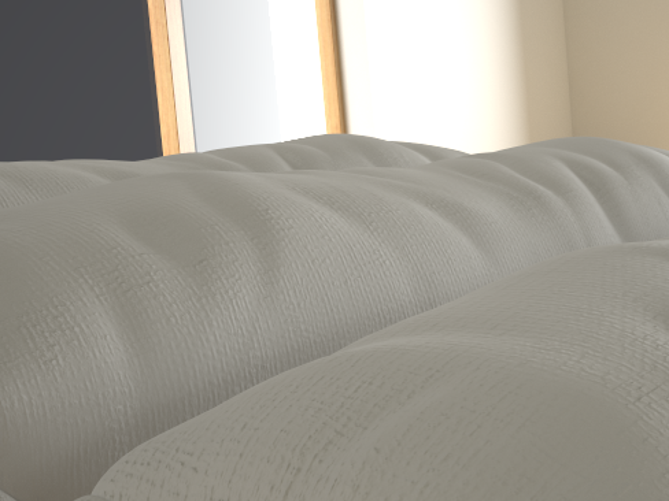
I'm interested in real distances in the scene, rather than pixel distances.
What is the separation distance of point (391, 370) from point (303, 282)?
0.43 ft

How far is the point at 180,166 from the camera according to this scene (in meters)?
0.58

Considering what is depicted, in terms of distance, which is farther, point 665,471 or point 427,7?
point 427,7

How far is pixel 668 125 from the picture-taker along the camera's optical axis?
6126mm

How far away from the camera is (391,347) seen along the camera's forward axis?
0.24 meters

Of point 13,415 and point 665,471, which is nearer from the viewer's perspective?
point 665,471

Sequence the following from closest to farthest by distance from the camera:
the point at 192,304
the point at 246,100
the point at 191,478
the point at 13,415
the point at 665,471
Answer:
1. the point at 665,471
2. the point at 191,478
3. the point at 13,415
4. the point at 192,304
5. the point at 246,100

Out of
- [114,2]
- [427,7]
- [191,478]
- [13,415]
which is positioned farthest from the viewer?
[427,7]

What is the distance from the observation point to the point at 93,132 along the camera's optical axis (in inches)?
140

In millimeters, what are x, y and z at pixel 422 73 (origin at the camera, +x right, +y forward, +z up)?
(364, 4973, 728)

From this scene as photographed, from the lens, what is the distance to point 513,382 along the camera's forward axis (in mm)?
210

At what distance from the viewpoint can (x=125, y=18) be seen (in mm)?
3678

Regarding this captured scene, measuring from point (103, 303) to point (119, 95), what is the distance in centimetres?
343

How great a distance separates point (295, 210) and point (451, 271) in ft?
0.22

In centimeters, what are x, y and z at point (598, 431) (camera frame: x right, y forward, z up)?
(4, 20, -3)

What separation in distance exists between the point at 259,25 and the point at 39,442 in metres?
4.09

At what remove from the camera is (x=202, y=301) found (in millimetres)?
322

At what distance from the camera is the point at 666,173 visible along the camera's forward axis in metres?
0.58

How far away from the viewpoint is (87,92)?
3.53m

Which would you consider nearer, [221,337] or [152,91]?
[221,337]

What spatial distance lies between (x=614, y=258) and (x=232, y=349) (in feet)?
0.34

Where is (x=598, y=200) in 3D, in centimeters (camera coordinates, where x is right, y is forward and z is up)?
(11, 52, 2)

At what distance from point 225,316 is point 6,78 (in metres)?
3.10
